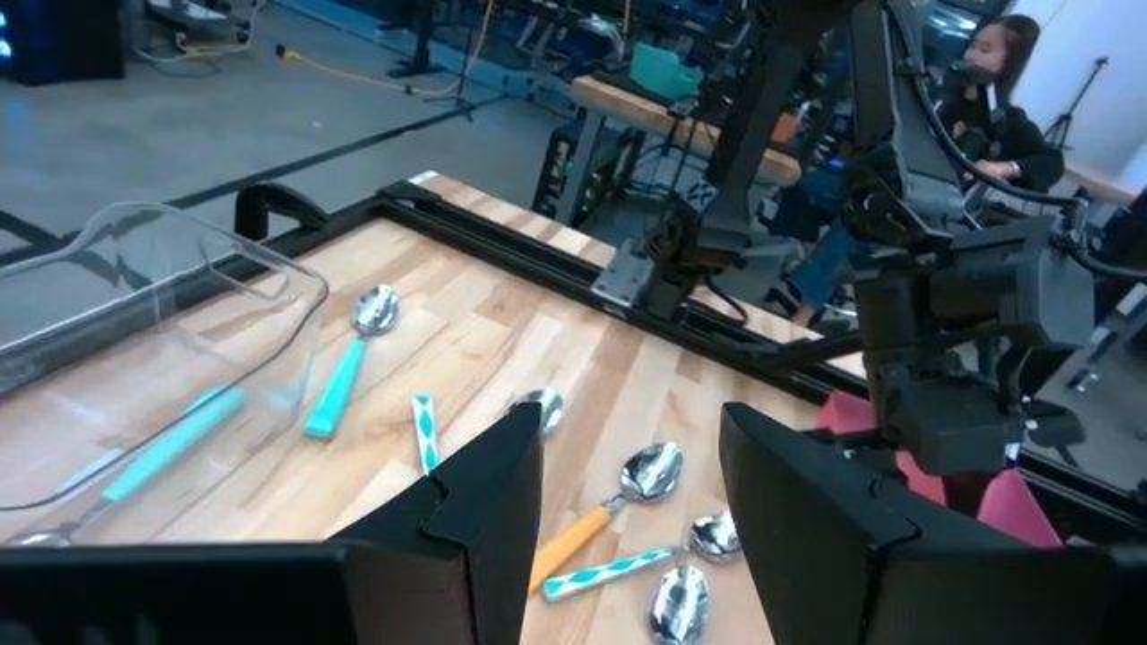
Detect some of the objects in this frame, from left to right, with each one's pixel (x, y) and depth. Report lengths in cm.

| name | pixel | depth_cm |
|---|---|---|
| clear plastic bin | [149, 362] | 42.6 |
| metal spoon | [217, 405] | 41.2 |
| metal spoon | [377, 312] | 53.4 |
| blue white patterned spoon | [423, 416] | 45.2 |
| wooden workbench | [470, 335] | 57.3 |
| metal spoon | [651, 473] | 47.1 |
| teal plastic bin | [660, 70] | 204.7 |
| metal spoon | [680, 604] | 37.6 |
| metal spoon | [715, 540] | 43.4 |
| wooden workbench | [780, 169] | 181.8 |

